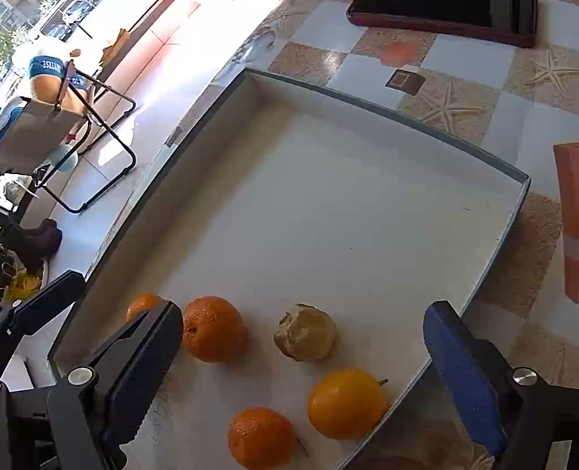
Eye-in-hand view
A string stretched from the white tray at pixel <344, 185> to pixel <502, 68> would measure 0.141 m.
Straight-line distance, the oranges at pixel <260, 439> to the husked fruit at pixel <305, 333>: 0.057 m.
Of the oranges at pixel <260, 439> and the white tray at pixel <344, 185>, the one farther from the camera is the white tray.
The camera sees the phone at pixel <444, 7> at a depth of 0.216 m.
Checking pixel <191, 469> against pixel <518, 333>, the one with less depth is pixel <518, 333>.
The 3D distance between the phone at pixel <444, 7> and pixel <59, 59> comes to 1.281 m.
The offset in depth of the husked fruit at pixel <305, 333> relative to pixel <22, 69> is -0.757 m.
